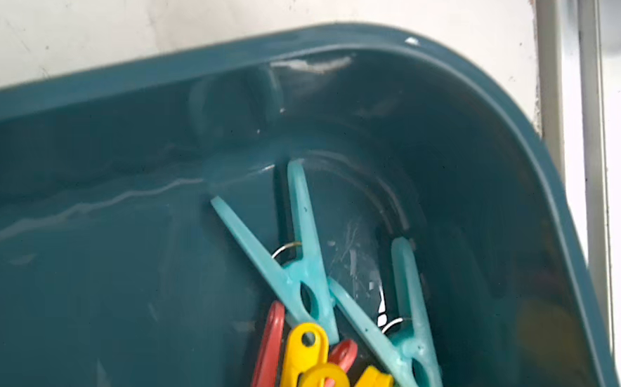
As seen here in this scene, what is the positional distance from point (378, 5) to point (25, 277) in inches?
5.59

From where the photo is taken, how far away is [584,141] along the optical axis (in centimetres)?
19.1

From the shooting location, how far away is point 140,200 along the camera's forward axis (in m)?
0.143

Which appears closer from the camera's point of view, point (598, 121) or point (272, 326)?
point (272, 326)

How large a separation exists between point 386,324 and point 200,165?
0.077 meters

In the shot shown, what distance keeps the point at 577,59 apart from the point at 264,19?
0.125 m

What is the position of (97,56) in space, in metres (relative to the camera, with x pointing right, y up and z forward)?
(-0.066, 0.040, 0.145)

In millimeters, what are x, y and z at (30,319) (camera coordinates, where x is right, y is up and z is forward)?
(-81, -34, 134)

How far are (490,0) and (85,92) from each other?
15.6 centimetres

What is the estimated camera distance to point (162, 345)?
14.3cm

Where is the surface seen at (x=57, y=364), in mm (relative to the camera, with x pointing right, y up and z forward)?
(-74, -47, 135)

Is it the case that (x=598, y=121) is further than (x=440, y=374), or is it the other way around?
(x=598, y=121)

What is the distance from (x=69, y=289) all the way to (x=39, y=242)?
1.6 cm

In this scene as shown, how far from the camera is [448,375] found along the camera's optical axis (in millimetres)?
157

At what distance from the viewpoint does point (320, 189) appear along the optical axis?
15.6 cm

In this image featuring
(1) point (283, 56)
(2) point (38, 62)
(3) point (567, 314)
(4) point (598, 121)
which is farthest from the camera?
(4) point (598, 121)

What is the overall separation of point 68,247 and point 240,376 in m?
0.064

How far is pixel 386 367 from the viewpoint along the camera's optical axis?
149 mm

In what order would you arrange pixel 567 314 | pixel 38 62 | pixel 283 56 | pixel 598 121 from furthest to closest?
pixel 598 121
pixel 38 62
pixel 567 314
pixel 283 56

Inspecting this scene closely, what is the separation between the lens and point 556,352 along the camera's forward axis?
11.8 cm

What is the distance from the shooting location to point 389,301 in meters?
0.161

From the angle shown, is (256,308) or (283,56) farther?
(256,308)

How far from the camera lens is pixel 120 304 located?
0.140 metres
